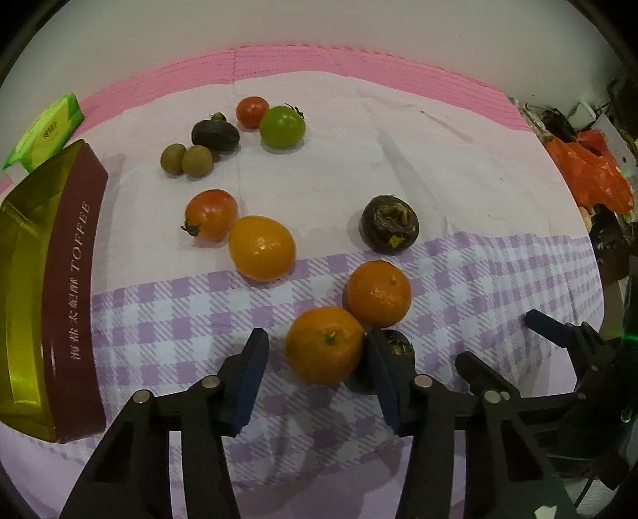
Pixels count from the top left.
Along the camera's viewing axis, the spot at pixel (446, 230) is 16.9 centimeters out.
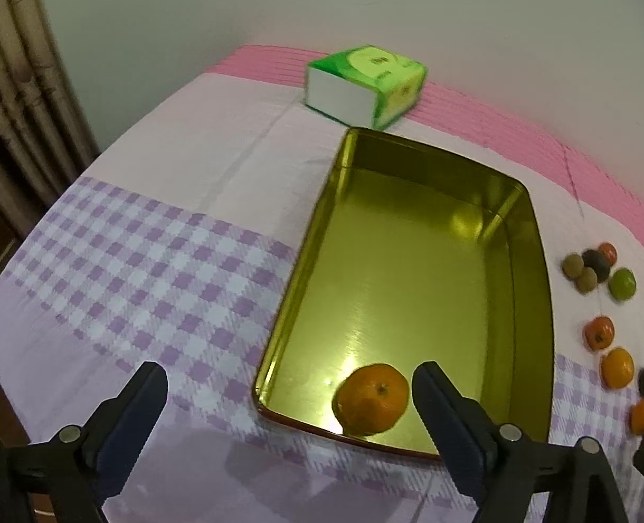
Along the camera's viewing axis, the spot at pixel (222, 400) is 18.0 centimeters out.
